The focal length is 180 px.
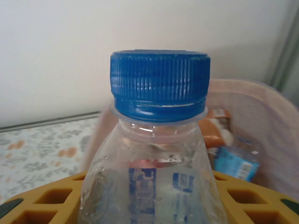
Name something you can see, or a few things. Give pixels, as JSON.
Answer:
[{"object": "bottle", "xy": [156, 182]}]

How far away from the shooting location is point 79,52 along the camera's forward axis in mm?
508

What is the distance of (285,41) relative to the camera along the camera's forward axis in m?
0.459

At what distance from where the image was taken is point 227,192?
6.8 centimetres

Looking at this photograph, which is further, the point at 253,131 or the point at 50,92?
the point at 50,92

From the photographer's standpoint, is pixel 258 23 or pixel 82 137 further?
pixel 82 137

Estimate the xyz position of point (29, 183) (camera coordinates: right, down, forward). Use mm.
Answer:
(-401, 240, 607)

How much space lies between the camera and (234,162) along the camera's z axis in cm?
25.6

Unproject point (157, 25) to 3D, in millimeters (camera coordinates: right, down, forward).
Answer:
(19, -207, 442)

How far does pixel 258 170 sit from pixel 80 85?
55.6 cm

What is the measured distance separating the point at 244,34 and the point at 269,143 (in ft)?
1.073

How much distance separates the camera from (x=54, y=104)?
71.6 centimetres

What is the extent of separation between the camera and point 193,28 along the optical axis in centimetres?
44.6

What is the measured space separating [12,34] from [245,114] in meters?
0.564

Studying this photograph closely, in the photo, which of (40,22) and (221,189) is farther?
(40,22)

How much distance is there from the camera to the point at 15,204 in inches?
2.41

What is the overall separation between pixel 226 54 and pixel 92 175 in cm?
53.2

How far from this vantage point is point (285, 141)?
21.2 cm
